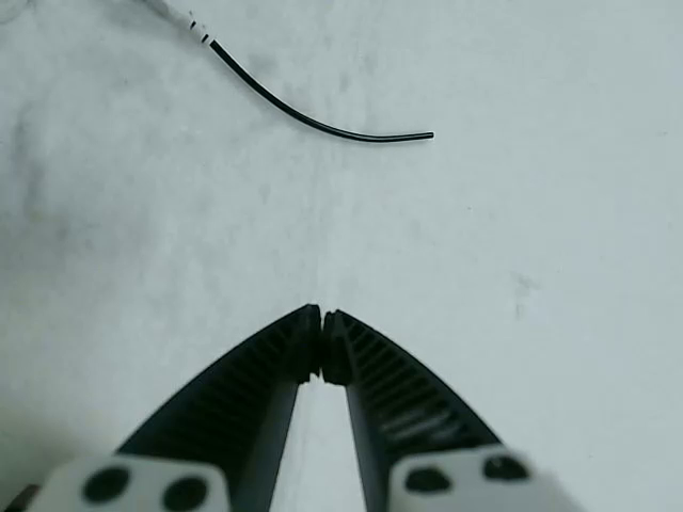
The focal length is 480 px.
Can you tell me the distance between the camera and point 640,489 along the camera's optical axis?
0.298 meters

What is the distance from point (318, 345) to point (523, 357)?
0.596 ft

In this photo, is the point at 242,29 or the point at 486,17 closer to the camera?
the point at 242,29

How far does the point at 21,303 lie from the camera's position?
0.191m

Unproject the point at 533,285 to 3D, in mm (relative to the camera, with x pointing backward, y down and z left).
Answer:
(-278, 17, -105)

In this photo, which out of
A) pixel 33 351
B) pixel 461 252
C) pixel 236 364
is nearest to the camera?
pixel 236 364

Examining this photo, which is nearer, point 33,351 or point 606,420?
point 33,351

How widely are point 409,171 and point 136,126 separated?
0.436ft

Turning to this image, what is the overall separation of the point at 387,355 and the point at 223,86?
0.166 metres

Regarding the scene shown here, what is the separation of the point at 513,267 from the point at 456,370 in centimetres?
6.8

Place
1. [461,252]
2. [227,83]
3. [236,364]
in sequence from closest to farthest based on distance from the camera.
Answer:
[236,364]
[227,83]
[461,252]

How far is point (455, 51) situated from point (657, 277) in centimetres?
19.5

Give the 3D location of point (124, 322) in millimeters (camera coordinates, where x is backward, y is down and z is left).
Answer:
(-203, 28, 95)

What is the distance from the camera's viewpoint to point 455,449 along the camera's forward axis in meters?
0.085

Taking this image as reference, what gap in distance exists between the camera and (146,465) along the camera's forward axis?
0.254 ft

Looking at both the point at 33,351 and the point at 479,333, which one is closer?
the point at 33,351

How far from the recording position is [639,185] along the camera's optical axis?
0.312 metres

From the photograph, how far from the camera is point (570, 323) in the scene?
0.286m

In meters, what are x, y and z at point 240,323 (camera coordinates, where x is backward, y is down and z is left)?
(-0.220, 0.031, 0.050)

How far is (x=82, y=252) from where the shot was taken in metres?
0.200

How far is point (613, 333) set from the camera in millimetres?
297

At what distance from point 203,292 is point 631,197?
26.8 cm

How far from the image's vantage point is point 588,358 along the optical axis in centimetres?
28.9
